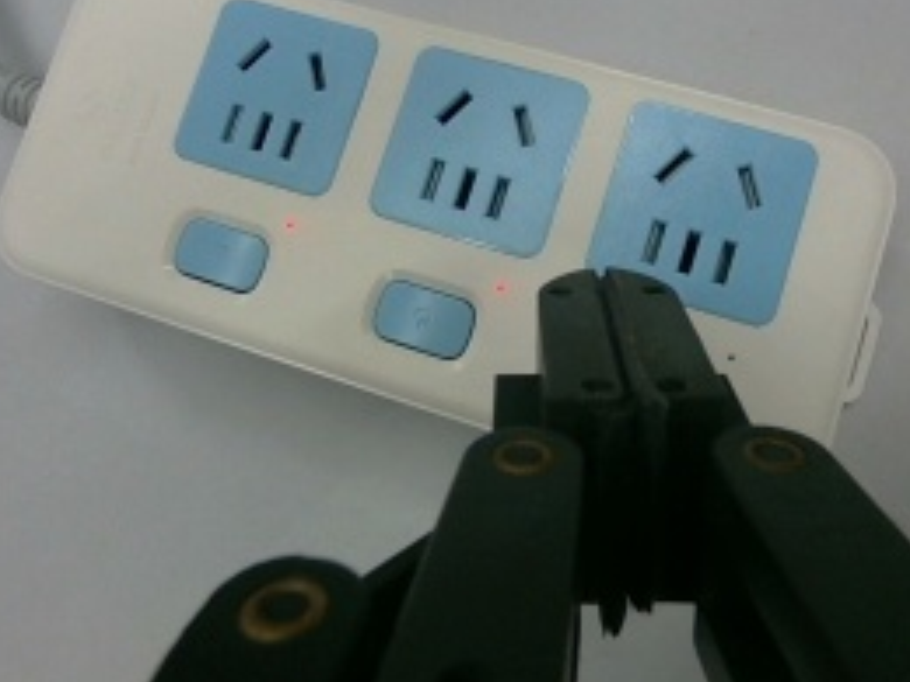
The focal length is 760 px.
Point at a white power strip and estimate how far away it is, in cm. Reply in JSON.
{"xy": [320, 173], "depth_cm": 14.5}
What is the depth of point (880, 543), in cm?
5.9
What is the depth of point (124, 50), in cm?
15.3
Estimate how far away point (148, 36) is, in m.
0.153
